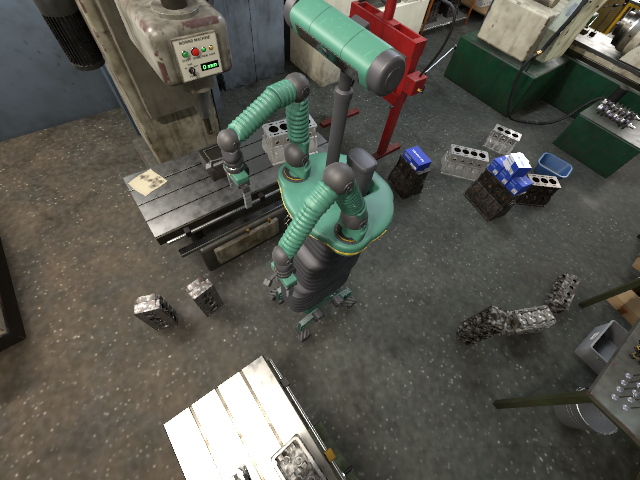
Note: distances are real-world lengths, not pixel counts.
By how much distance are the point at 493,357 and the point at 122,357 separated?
2.850 meters

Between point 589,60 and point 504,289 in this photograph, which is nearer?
point 504,289

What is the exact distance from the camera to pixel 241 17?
335.8cm

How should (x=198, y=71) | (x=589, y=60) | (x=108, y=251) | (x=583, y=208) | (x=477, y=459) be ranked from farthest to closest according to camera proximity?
(x=589, y=60) > (x=583, y=208) > (x=108, y=251) > (x=477, y=459) > (x=198, y=71)

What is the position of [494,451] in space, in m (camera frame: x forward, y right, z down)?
(2.047, 1.209, 1.465)

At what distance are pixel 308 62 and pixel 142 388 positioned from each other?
419.2 cm

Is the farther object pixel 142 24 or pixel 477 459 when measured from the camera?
pixel 477 459

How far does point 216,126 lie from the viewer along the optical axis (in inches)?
105.01

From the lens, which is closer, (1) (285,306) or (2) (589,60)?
(1) (285,306)

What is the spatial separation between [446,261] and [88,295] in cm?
310.6

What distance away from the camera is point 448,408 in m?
2.163

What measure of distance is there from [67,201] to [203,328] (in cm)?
189.5

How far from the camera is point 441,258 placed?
9.312 feet

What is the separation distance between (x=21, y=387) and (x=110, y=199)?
1.637 metres

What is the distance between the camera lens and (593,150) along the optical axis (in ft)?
11.859

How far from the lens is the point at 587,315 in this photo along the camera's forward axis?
8.711 feet

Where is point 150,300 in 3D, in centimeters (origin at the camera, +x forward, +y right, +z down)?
(199.3, -114.3, 40.8)

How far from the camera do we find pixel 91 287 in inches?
94.53

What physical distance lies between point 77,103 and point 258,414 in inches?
151.02

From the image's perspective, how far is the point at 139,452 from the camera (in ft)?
6.160

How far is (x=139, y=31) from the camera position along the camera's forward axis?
4.684ft

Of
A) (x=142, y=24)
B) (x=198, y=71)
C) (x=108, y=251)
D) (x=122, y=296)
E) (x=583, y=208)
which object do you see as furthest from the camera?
(x=583, y=208)

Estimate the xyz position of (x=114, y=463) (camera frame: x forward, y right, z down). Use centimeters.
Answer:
(183.9, -127.9, 139.1)
